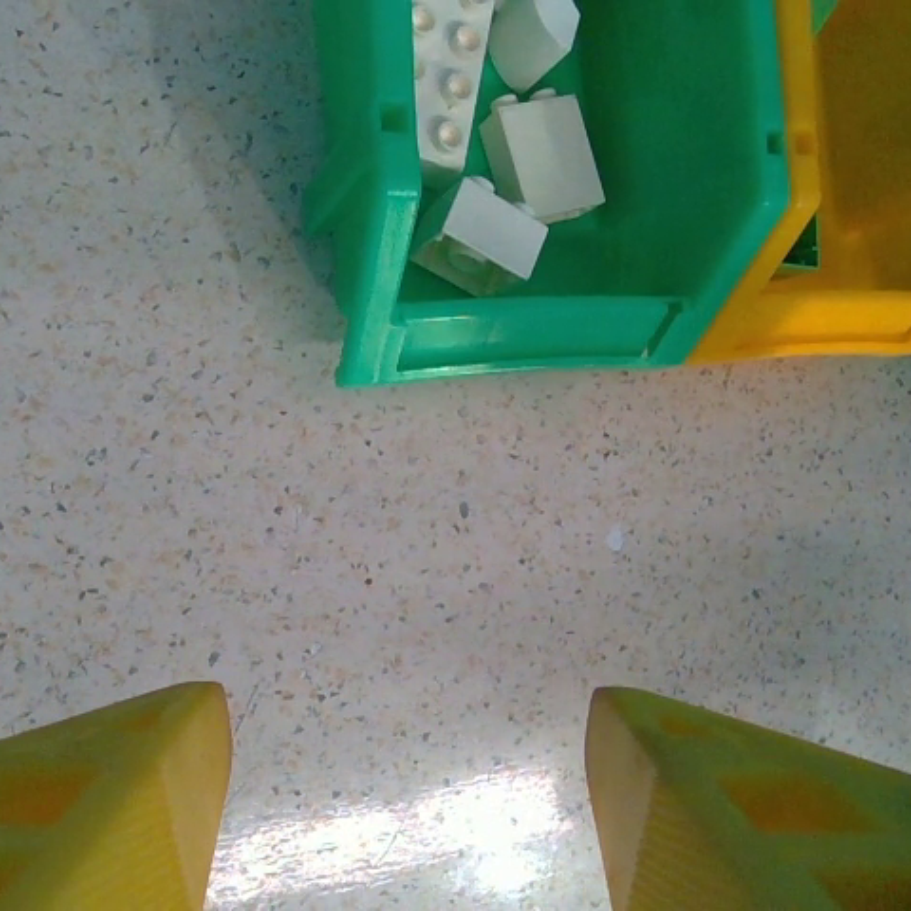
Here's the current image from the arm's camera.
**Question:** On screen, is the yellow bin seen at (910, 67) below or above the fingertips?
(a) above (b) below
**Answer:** (a)

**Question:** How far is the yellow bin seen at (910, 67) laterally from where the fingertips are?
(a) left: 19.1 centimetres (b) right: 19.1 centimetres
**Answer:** (b)

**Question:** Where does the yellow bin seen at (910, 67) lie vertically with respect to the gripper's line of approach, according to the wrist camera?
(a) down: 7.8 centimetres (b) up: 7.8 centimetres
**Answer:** (b)

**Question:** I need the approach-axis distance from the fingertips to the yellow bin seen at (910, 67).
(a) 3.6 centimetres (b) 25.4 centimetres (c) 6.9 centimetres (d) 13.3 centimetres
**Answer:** (b)

